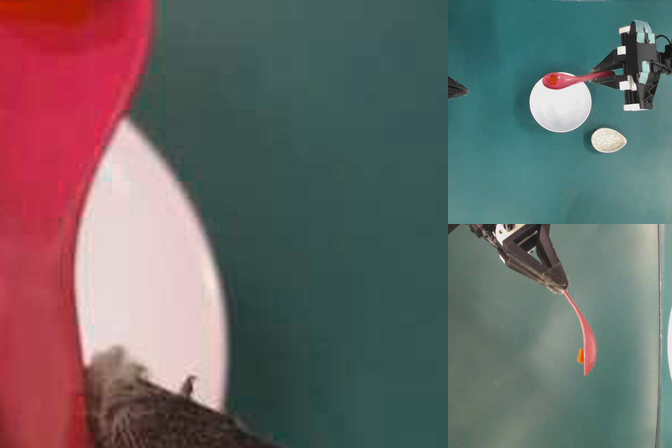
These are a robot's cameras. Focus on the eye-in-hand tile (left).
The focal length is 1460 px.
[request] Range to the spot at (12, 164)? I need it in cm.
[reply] 17.1 cm.
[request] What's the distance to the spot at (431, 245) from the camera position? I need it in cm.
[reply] 43.5 cm.
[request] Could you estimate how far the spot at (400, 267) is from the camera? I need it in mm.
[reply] 429 mm.
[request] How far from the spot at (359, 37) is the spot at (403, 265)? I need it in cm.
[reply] 7.6 cm.
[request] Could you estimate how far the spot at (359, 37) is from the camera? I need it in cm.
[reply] 46.0 cm.
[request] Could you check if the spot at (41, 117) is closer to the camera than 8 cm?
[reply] Nope.
